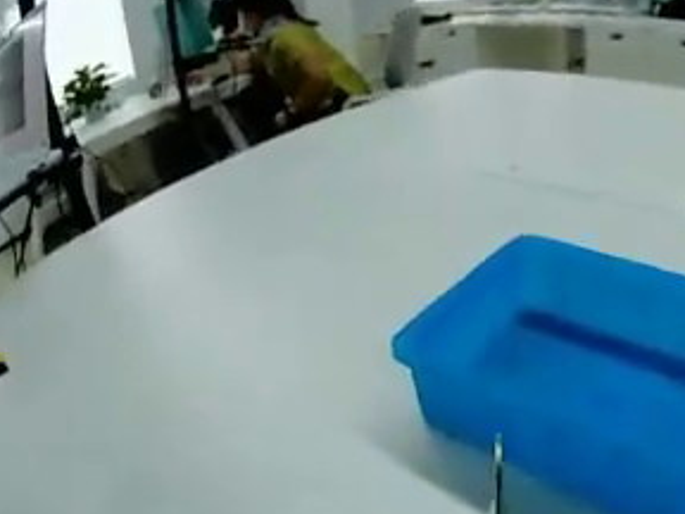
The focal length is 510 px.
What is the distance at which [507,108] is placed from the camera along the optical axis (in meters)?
0.761

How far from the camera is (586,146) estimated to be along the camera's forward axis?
21.64 inches

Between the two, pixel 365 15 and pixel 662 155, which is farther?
pixel 365 15

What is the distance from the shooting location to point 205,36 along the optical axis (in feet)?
5.358

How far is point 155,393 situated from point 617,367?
29.4 centimetres

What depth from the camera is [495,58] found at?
3025mm

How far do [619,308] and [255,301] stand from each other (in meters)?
0.267

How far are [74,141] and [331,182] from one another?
0.549 meters

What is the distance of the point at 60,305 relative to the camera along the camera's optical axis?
49.4 centimetres

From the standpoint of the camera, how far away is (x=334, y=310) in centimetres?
35.9

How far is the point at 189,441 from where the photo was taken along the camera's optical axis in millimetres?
277

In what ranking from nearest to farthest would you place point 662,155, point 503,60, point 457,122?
point 662,155, point 457,122, point 503,60

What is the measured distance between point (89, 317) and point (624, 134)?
662 mm

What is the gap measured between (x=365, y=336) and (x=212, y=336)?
0.398 feet

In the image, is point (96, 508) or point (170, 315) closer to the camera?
point (96, 508)

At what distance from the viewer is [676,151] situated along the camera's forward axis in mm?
494

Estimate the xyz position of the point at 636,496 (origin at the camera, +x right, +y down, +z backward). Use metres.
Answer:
(0.110, 0.095, -0.155)

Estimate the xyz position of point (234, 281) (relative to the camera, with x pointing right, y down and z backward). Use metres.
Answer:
(-0.095, 0.020, -0.433)

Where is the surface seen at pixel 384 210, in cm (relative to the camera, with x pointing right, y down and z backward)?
(4.0, -4.5, -49.1)

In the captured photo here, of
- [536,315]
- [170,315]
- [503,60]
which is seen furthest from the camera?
[503,60]

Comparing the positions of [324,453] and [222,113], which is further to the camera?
[222,113]

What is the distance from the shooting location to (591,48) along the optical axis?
90.51 inches

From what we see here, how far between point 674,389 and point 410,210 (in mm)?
308
